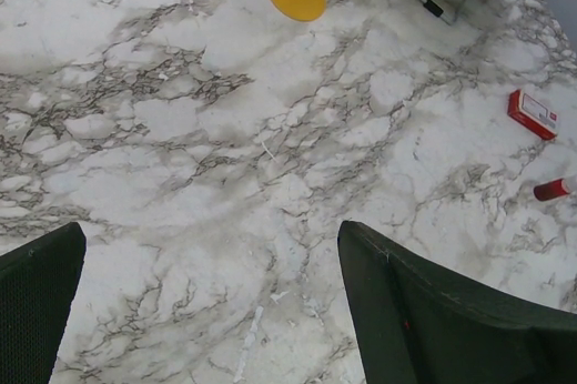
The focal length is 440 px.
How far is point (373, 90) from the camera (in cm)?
48.8
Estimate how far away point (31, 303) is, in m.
0.108
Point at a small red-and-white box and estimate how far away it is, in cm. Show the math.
Location: (525, 110)
Opposite edges: (510, 99), (556, 131)
Size in pixels = √((556 − 510)² + (131 − 99)²) = 56 px
Physical size ≈ 7.4 cm
Depth = focal length × physical size / size in pixels = 440 × 7.4 / 56 = 58.1 cm
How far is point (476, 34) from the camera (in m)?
0.584
